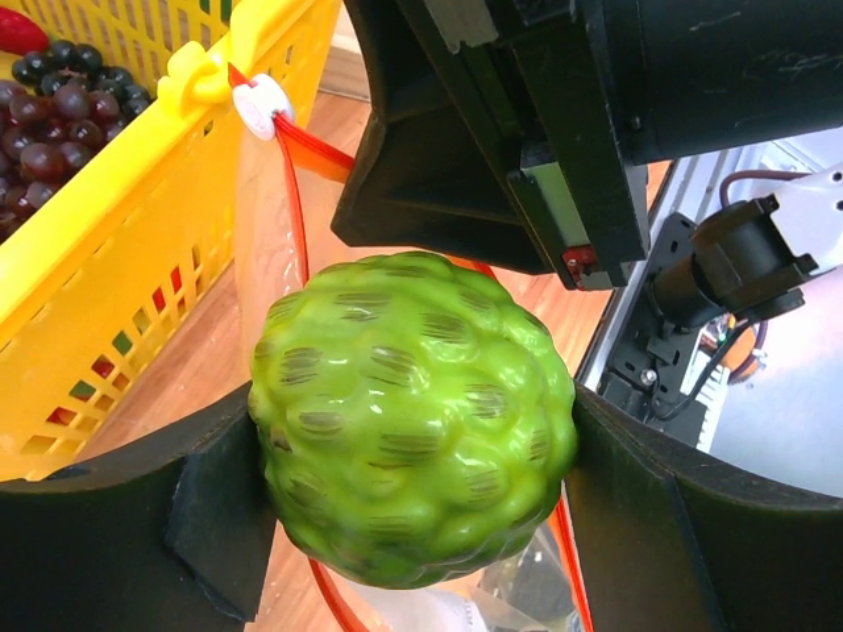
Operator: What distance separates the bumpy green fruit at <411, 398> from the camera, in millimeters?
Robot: approximately 91 mm
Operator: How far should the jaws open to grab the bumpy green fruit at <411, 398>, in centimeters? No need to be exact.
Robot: approximately 7 cm
